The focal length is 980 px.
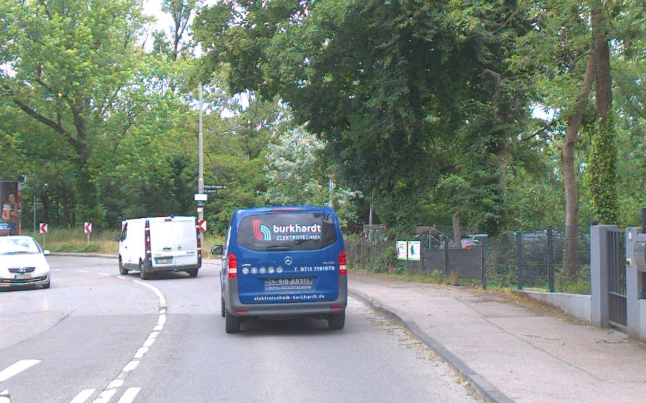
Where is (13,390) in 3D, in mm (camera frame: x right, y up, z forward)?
(-3160, -1834, 9943)

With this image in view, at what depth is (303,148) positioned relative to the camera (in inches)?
1908

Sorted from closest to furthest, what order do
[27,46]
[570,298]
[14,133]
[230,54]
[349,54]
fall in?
[570,298], [349,54], [230,54], [27,46], [14,133]

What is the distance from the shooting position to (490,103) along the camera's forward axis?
26761mm

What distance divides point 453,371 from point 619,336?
11.0 ft

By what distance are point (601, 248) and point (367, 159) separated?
1453cm

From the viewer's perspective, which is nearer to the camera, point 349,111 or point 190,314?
point 190,314

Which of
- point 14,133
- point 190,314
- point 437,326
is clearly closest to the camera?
point 437,326

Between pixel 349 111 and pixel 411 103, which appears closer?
pixel 411 103

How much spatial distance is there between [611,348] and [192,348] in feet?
17.6

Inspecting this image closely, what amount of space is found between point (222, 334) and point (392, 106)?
1256cm

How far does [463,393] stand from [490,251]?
41.2 ft

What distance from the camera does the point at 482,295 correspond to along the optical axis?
19273 mm

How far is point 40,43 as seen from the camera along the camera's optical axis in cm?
4906

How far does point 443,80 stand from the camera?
25.5 metres

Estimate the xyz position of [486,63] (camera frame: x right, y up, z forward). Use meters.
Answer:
(4.23, 3.42, 25.34)

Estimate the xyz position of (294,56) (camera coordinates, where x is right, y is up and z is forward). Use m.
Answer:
(-0.73, 3.59, 25.42)

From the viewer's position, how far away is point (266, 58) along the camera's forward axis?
2923cm

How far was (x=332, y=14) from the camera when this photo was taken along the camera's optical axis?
25.1 meters

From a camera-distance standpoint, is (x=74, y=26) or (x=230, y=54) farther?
(x=74, y=26)

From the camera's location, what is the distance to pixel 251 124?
214 feet

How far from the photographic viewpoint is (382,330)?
14606 millimetres

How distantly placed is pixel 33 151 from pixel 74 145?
7.30 ft
